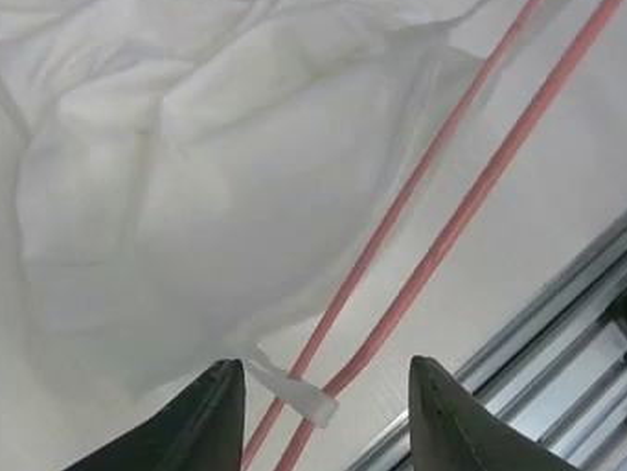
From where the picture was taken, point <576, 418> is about 44.7 cm away.
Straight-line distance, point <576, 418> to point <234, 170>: 26.3 cm.
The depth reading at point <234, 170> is 40.8 cm.
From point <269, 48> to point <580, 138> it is 23.1 cm.
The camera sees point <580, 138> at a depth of 49.5 cm.
